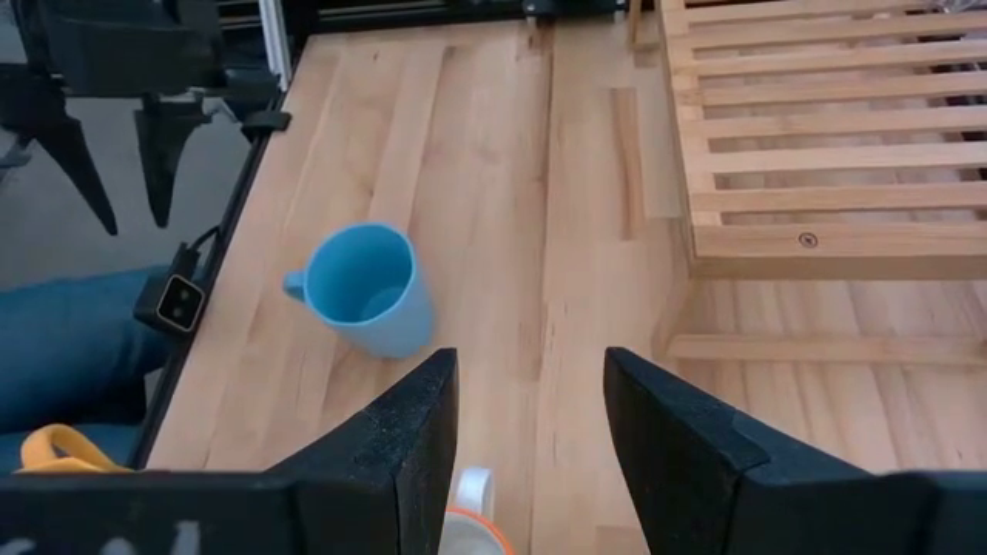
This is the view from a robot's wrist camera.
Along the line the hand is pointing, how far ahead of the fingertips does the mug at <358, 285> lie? About 31.4cm
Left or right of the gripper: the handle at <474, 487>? Left
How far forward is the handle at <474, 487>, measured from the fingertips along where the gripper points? About 13.8cm
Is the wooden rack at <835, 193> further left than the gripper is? Nope
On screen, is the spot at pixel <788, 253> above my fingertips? Yep
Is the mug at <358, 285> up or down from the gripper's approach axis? Down
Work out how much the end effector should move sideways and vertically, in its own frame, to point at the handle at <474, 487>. Left by 2.1cm / down by 16.3cm
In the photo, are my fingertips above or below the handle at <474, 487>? Above
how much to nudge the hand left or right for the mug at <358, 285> Left by 12.7cm
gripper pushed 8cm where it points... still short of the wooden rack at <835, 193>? Yep
